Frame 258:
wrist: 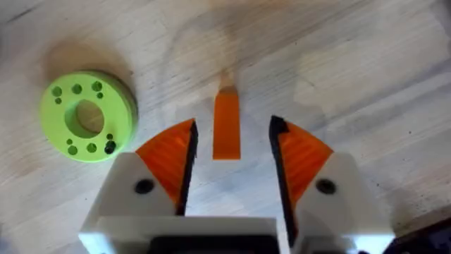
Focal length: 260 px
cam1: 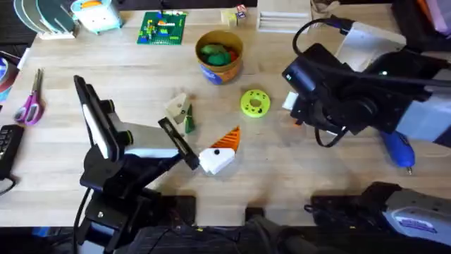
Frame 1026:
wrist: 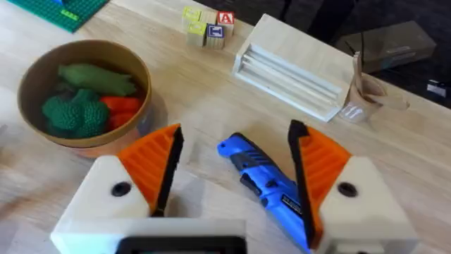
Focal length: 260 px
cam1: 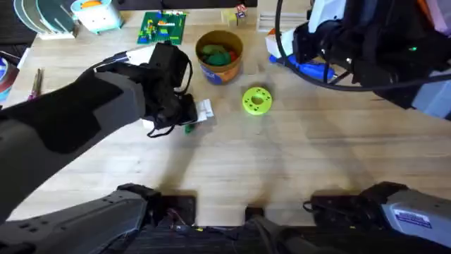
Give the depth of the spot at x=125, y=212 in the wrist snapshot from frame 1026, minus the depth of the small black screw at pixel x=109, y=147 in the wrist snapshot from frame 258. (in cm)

-15.0

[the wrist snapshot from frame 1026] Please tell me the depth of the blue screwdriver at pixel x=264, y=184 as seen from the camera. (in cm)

33.5

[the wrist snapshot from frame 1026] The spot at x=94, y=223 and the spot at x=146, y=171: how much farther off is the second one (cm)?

3.2

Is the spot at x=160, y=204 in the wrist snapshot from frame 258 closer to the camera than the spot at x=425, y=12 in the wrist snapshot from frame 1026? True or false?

True

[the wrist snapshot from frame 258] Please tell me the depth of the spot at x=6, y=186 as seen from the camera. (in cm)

28.6

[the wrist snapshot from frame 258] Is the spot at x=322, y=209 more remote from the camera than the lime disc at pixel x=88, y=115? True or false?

False

